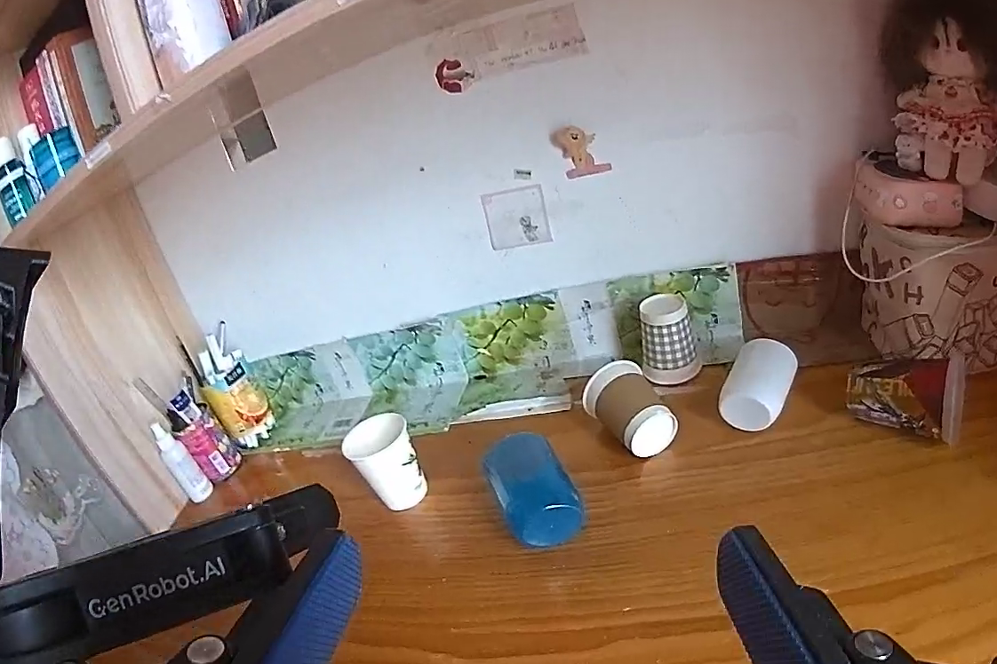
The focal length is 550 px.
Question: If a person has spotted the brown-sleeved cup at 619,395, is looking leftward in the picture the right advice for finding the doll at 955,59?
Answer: no

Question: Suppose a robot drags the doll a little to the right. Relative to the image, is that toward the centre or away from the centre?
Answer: away from the centre

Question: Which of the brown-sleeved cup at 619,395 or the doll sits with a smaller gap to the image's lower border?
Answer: the brown-sleeved cup

